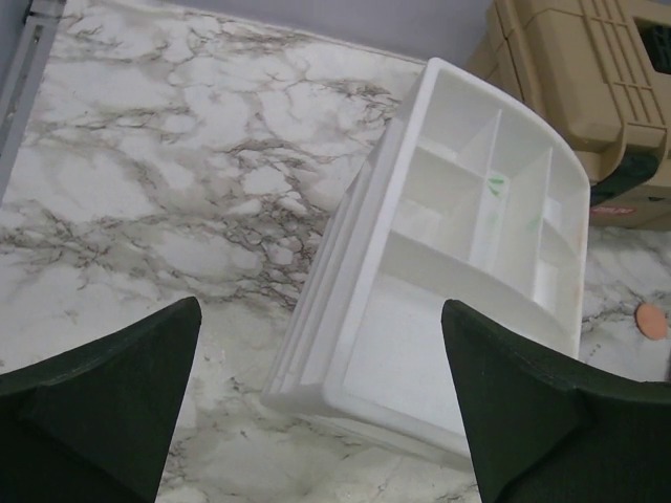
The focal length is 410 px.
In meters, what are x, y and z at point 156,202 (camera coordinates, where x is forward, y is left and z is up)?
(0.458, 0.204, 0.060)

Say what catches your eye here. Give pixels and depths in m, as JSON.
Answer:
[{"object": "salmon round disc", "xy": [650, 320], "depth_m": 0.595}]

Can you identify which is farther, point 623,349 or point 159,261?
point 623,349

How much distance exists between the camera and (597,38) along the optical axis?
412mm

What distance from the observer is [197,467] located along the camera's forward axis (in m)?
0.386

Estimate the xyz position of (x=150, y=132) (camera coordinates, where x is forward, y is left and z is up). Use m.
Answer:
(0.484, 0.223, 0.147)

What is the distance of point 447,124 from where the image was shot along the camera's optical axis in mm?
303

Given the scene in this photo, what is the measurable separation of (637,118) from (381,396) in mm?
367

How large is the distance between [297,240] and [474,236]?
0.880 feet

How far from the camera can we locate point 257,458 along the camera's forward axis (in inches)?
15.82

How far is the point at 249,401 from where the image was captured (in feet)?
1.368

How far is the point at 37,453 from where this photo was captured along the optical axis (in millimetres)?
69

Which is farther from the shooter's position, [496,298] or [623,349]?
[623,349]

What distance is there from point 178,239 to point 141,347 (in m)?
0.372

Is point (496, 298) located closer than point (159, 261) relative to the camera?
Yes

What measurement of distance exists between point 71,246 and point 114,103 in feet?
0.604

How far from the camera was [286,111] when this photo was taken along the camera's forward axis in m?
0.546

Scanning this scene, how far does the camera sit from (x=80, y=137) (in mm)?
459
